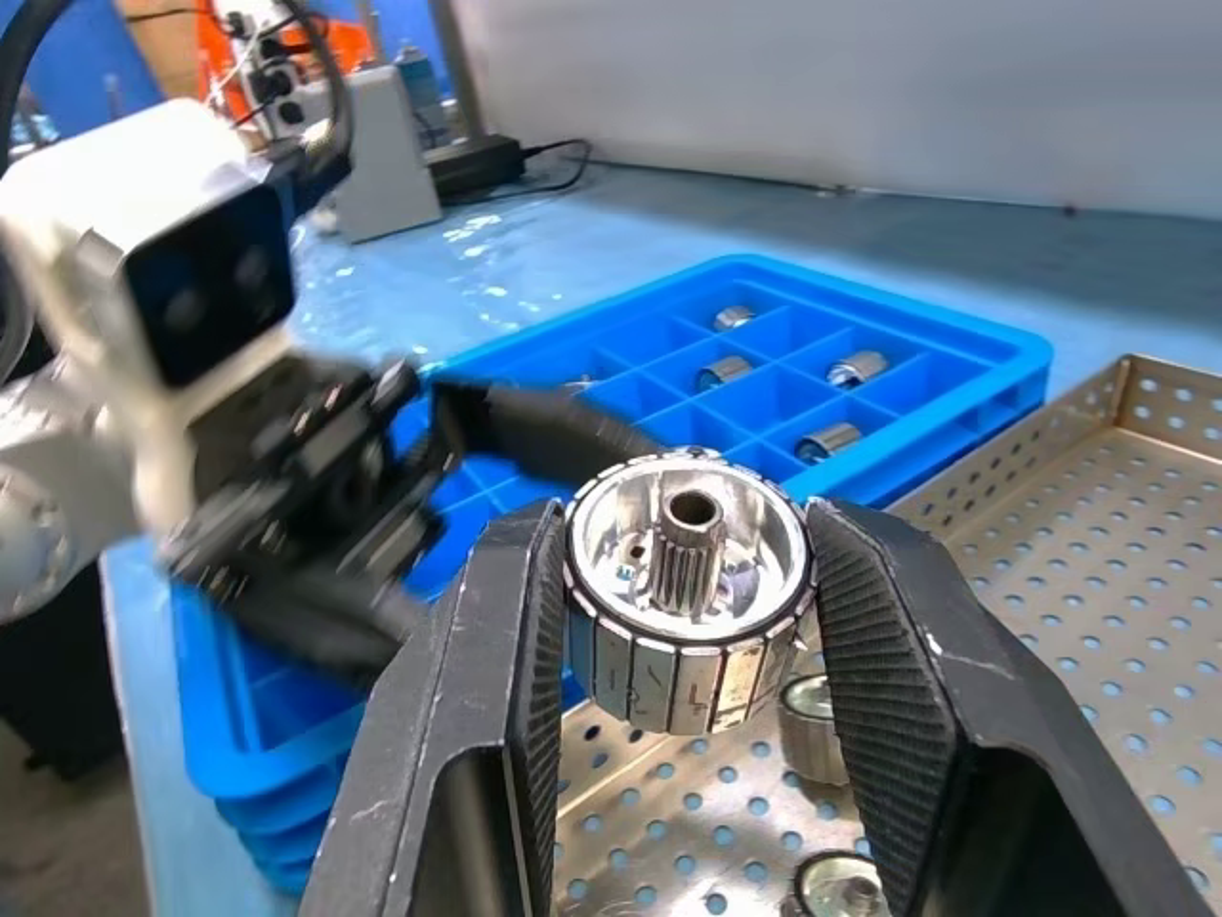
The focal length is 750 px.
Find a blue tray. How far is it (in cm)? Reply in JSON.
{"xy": [270, 726], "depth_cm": 24.4}
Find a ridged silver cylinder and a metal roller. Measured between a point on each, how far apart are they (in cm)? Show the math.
Ridged silver cylinder: pixel (690, 533), depth ≈ 9.1 cm
Metal roller: pixel (690, 577), depth ≈ 9.3 cm
Offset in the image plane ≈ 0.6 cm
Depth offset = 9.3 - 9.1 = 0.2 cm
Distance = √(offset in the image plane² + depth offset²) = √(0.6² + 0.2²) = 0.6 cm
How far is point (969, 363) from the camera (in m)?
0.36
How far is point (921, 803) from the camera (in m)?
0.06
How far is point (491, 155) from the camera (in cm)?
101.6
